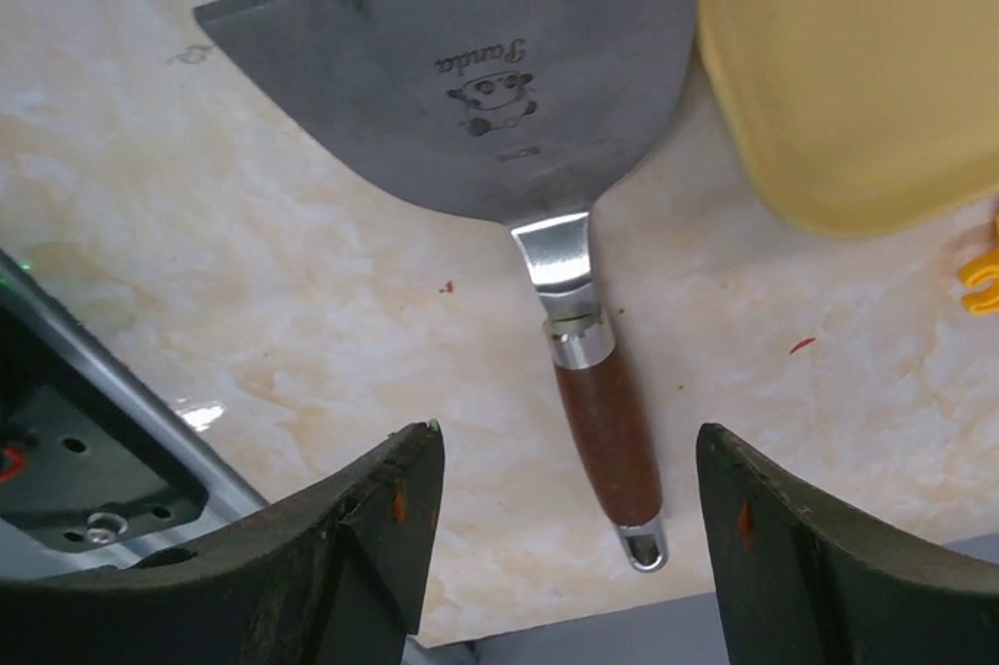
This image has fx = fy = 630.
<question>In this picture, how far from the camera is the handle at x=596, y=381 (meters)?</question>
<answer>0.19 m</answer>
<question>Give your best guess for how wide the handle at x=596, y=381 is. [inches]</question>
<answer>1 in</answer>
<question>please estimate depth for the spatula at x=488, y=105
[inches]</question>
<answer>5 in</answer>
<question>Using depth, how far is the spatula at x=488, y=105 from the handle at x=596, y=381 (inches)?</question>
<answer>3 in</answer>
